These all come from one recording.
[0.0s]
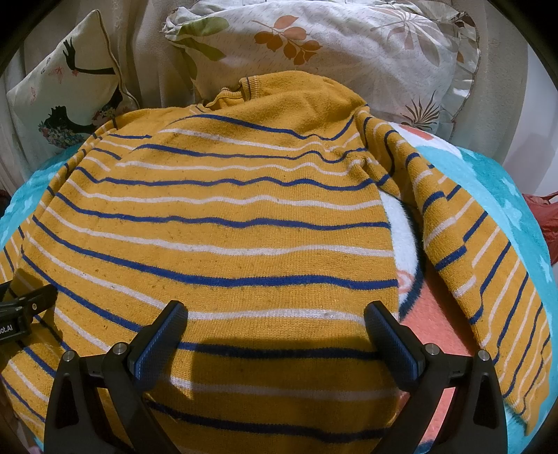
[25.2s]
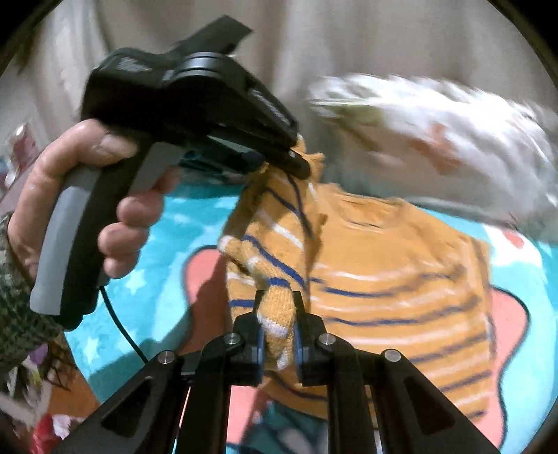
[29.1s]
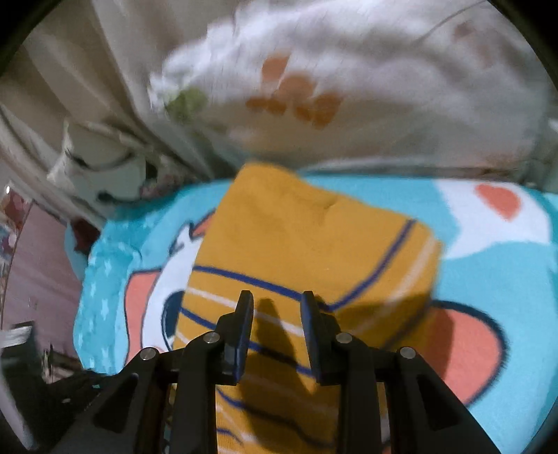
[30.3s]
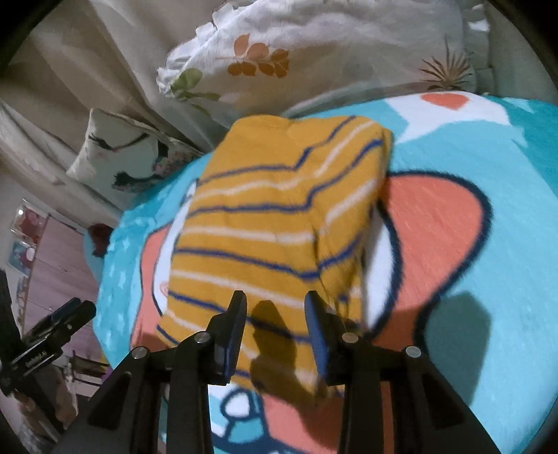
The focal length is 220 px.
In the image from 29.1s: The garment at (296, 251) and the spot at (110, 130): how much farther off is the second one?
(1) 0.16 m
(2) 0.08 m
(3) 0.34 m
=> 2
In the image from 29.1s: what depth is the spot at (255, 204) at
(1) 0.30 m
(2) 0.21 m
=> 2
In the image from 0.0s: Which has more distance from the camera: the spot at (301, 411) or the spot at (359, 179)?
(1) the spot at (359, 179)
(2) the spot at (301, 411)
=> 1
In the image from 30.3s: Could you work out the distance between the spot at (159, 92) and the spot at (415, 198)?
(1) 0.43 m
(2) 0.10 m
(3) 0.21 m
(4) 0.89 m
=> 1
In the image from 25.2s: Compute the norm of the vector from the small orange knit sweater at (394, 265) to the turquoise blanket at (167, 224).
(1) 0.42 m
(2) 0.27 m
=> 1
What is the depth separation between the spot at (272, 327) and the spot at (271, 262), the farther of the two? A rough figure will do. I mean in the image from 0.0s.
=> 0.02 m.
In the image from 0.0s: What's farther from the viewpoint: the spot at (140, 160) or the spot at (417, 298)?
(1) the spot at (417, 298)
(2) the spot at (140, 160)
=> 2
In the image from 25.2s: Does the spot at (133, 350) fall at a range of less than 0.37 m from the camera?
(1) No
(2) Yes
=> 2
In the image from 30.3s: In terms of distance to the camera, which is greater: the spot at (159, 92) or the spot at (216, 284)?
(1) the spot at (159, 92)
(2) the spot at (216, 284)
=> 1
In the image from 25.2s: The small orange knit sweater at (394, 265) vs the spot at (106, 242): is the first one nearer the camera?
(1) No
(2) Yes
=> 1
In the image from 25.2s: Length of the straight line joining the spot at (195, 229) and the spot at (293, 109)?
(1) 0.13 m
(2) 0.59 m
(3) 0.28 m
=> 3
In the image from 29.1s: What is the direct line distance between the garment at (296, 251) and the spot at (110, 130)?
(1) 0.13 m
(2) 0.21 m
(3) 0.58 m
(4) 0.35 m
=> 4
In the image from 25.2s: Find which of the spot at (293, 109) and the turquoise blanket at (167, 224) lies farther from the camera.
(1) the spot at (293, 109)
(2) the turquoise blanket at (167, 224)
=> 2
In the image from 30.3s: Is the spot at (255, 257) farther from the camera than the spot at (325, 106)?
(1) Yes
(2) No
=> 2
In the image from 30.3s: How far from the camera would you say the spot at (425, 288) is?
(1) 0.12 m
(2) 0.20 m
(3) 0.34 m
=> 1
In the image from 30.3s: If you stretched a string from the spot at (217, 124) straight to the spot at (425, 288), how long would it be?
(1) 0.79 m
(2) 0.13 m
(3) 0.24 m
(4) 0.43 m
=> 4
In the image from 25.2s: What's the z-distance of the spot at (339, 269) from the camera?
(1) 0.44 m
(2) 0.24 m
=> 2
